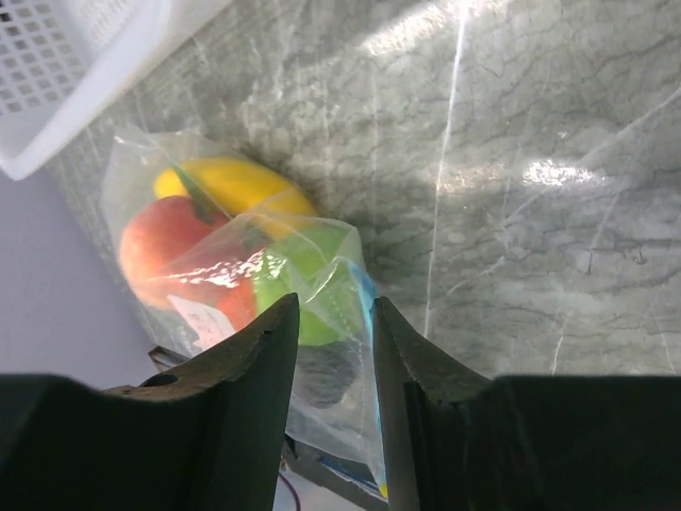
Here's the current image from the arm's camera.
Which way should I jog the tool to line it up with the yellow banana at (x=239, y=185), left or right? left
Which way should I jog the tool to line it up with the green fruit at (x=305, y=263), left or right? left
